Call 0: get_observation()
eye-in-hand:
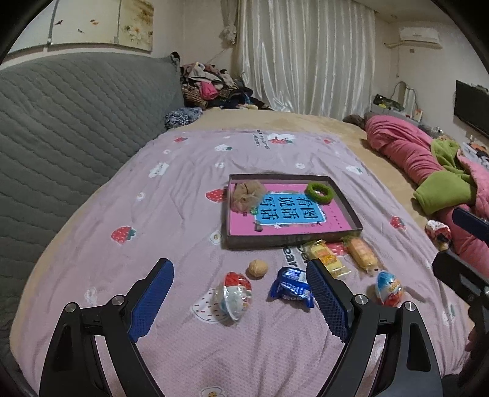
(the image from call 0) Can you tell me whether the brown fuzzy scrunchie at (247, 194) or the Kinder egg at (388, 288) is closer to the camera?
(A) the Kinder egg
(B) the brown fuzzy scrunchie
(A) the Kinder egg
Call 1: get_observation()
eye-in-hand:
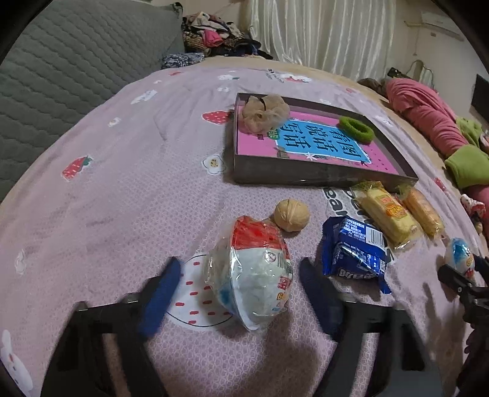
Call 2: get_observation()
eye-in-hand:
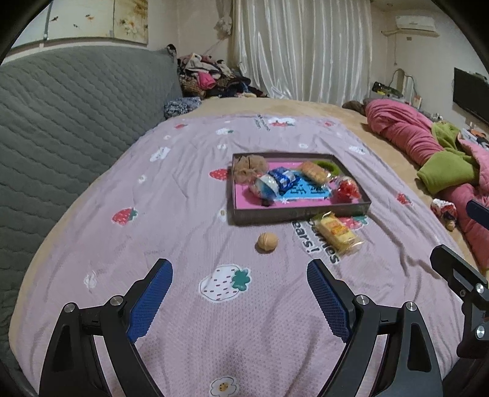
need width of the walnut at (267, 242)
1.3in
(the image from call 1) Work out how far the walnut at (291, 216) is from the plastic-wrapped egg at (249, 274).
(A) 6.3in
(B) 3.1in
(B) 3.1in
